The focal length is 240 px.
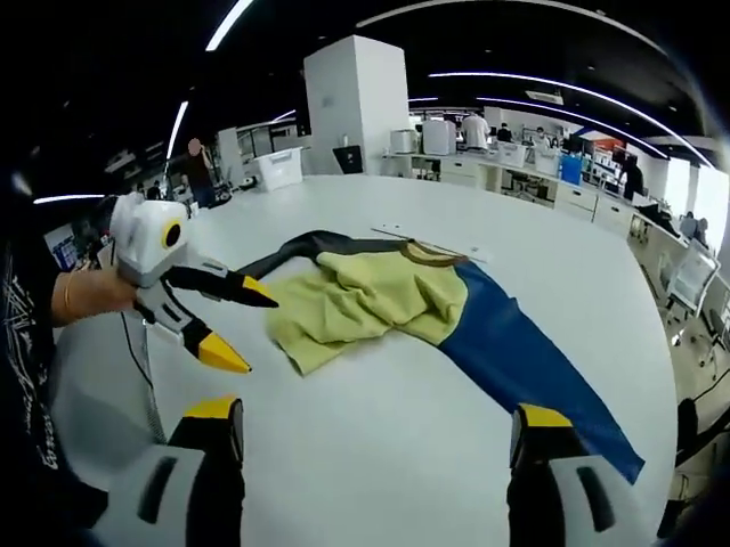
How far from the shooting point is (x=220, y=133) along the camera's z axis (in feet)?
13.258

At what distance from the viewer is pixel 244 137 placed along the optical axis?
15.119 feet

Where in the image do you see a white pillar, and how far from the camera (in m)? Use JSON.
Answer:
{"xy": [355, 108], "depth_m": 2.197}

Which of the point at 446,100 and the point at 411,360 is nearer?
the point at 411,360

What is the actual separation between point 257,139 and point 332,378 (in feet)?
22.839

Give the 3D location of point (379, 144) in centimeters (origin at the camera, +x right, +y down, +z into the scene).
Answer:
(6.6, -185.9, 256.9)

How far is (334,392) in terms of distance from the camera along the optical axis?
0.779ft

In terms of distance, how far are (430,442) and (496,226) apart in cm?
55.9

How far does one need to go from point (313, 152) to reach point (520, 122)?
5.294 m

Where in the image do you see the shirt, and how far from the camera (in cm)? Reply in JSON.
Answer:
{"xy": [376, 296], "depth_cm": 30.2}

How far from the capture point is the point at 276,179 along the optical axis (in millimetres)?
1191

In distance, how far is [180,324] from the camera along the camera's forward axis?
14.7 cm

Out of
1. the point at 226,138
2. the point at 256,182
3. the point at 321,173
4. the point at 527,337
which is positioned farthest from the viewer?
the point at 226,138

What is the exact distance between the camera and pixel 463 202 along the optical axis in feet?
2.394

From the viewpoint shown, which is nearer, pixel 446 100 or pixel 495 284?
pixel 495 284

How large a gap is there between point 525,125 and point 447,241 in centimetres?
657.5

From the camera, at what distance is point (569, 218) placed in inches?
24.56

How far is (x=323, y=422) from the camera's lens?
0.209 m

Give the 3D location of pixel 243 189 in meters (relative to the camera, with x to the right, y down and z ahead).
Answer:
(-0.982, -0.784, 1.496)
